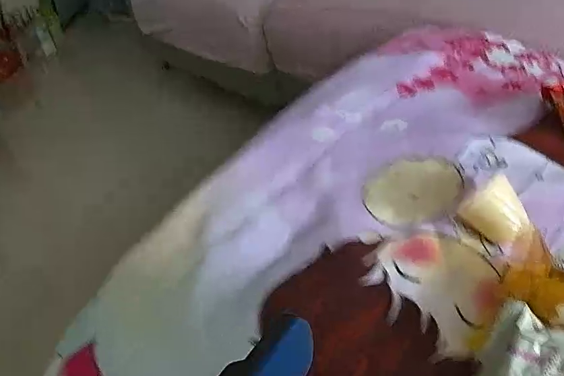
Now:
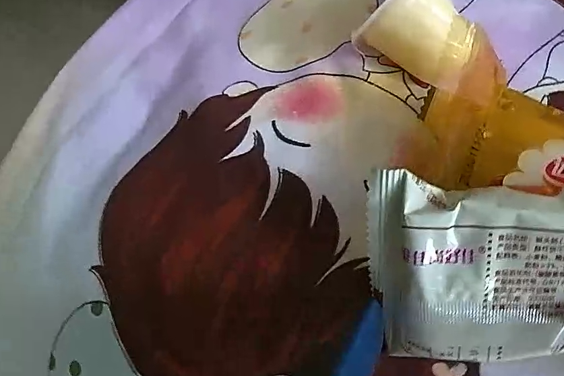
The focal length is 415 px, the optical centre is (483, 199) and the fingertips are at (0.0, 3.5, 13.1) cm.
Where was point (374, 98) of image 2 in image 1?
[462, 252]
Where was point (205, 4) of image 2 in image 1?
[329, 162]
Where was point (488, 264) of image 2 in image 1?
[549, 369]
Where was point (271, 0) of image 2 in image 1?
[384, 170]
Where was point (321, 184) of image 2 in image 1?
[428, 307]
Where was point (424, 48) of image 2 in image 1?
[499, 228]
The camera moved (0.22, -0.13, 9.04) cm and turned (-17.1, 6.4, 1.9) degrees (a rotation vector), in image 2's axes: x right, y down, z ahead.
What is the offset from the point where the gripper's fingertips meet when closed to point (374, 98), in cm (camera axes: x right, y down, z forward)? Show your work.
Match in image 1: (462, 252)
Lens distortion: too large to triangulate
Depth: about 15.7 cm
Right of the camera: about -4.3 cm
Down from the camera: about -4.0 cm
From the fingertips = (right, down, depth) - fingertips = (-4.3, -4.0, 15.7) - (0.0, 3.5, 13.1) = (-4.3, -7.5, 2.6) cm
If I closed now, would that point be between the fingertips? no
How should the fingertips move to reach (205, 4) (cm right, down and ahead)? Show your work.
Match in image 1: (329, 162)
Lens distortion: too large to triangulate
Depth: about 16.5 cm
Right of the camera: about -14.7 cm
Down from the camera: about -10.4 cm
From the fingertips = (right, down, depth) - fingertips = (-14.7, -10.4, 16.5) - (0.0, 3.5, 13.1) = (-14.7, -13.9, 3.4) cm
If I closed now, would that point be between the fingertips? no
